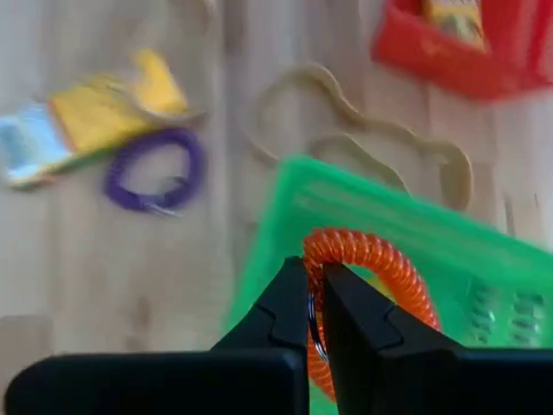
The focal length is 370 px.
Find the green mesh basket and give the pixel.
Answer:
(448, 271)

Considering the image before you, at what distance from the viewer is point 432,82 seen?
0.239 m

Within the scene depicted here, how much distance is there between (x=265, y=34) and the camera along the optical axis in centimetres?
22.7

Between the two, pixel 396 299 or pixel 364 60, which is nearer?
pixel 396 299

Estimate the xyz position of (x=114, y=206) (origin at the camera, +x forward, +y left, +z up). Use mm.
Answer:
(202, 87, 0)

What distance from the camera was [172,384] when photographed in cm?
3.5

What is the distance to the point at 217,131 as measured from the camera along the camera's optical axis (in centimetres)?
21.6

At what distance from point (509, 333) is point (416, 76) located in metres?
0.162

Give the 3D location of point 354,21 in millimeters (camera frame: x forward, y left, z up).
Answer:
(237, -50, 120)

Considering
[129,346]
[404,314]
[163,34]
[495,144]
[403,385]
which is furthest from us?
[495,144]

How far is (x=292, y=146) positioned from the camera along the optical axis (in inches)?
8.71

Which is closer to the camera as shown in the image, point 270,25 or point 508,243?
point 508,243

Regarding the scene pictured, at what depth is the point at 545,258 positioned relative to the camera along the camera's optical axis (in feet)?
0.570

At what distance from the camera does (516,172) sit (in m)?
0.241

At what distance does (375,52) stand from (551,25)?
10.4 centimetres

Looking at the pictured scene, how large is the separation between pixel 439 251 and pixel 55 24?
0.249 metres

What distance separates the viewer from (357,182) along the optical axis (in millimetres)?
163
